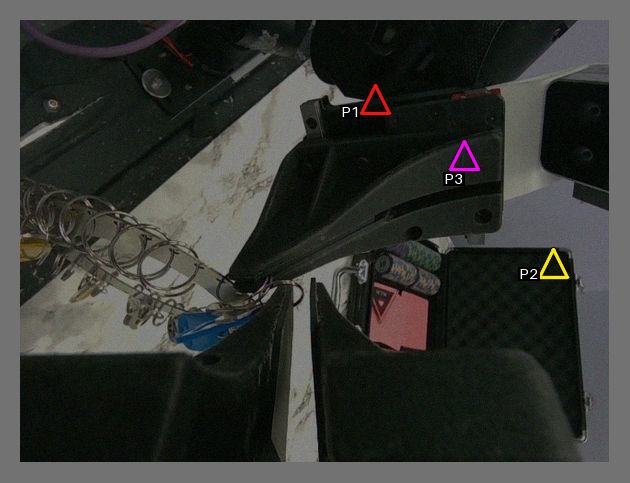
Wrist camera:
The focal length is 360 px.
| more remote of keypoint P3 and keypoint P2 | keypoint P2 |
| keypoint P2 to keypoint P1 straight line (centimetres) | 57.8 |
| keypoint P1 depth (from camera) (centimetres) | 18.2 |
